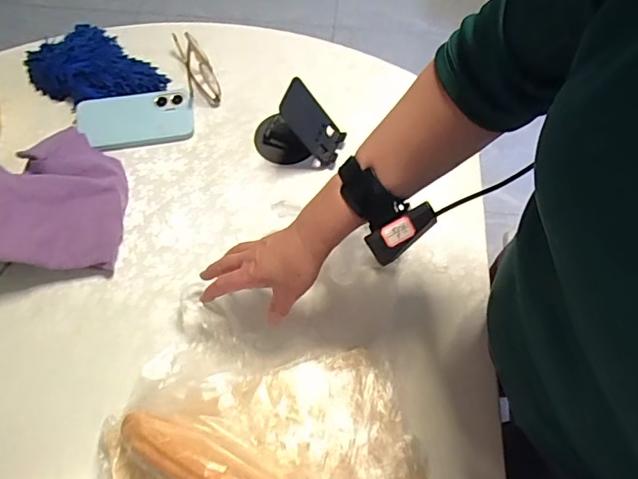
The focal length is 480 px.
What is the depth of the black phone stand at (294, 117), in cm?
66.0
